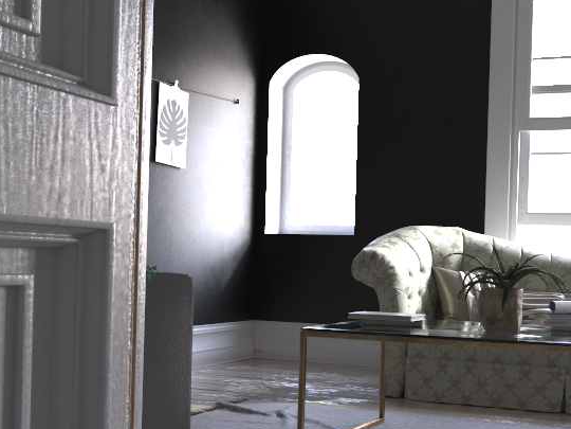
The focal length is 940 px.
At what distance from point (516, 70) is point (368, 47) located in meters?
1.29

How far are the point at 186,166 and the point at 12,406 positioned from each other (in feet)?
19.9

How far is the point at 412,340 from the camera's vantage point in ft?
12.4

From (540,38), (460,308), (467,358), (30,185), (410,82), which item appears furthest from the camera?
(410,82)

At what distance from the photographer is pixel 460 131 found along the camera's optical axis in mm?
7483

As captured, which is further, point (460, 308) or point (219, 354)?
point (219, 354)

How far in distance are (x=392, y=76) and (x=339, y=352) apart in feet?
7.59

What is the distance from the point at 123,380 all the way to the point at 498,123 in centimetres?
629

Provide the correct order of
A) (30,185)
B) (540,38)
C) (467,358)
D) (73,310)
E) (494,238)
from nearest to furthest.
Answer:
1. (30,185)
2. (73,310)
3. (467,358)
4. (494,238)
5. (540,38)

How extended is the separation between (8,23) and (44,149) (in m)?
0.15

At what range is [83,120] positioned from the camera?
3.94 feet

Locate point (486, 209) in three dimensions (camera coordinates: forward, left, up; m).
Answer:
(7.21, -1.56, 0.04)

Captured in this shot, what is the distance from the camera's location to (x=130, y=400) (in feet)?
4.25

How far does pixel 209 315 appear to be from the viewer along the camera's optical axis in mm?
7480

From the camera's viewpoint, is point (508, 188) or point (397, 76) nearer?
point (508, 188)

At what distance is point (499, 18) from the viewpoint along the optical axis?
7265mm

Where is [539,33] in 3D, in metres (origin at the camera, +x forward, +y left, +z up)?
(7.18, -1.95, 1.38)

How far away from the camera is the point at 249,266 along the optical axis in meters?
8.09

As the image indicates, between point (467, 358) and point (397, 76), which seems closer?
point (467, 358)

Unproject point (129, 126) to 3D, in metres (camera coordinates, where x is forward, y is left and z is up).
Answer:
(1.29, 0.21, 0.12)

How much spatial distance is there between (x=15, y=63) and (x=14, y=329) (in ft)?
1.04

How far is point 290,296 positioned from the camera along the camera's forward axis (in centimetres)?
803

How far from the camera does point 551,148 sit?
714cm
